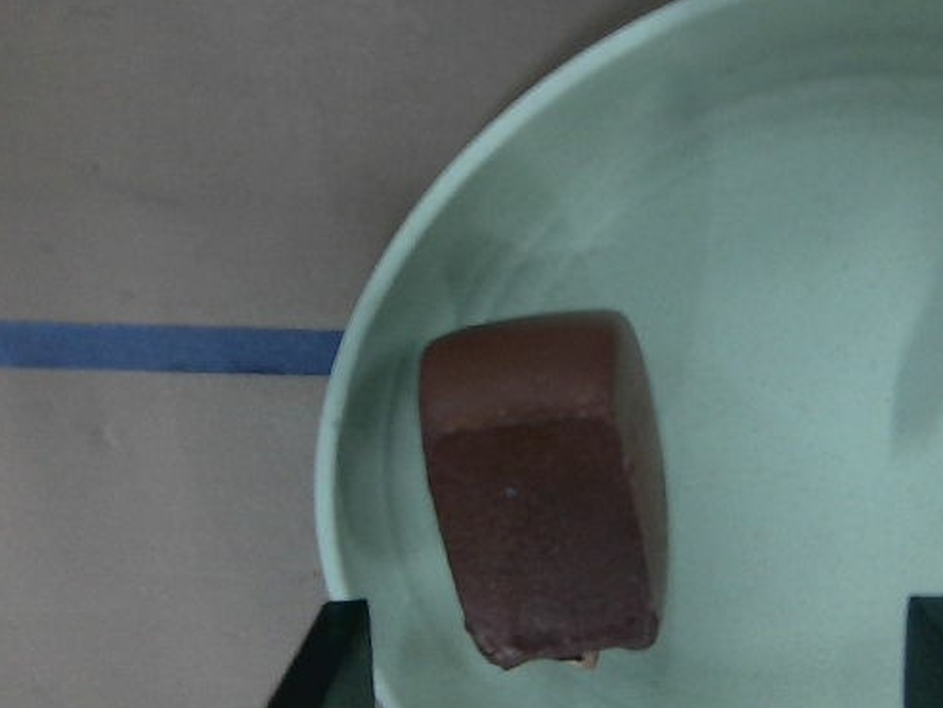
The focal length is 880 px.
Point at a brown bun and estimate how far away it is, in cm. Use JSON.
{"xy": [544, 488], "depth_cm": 13.0}
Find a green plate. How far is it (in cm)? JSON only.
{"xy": [867, 222], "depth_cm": 15.9}
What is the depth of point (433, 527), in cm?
17.2
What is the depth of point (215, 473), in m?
0.178
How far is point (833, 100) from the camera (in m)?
0.149
